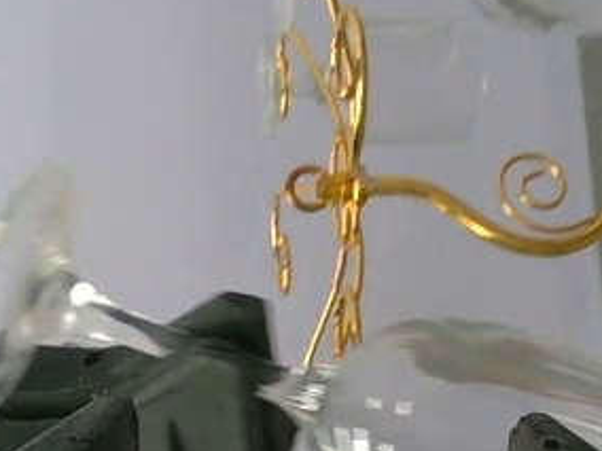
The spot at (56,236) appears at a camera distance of 23.8 cm.
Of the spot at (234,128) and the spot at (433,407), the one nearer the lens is the spot at (433,407).
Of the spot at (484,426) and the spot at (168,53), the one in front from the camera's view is the spot at (484,426).
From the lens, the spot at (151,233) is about 83.6 cm away.
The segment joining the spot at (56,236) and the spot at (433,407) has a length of 10.6 cm.
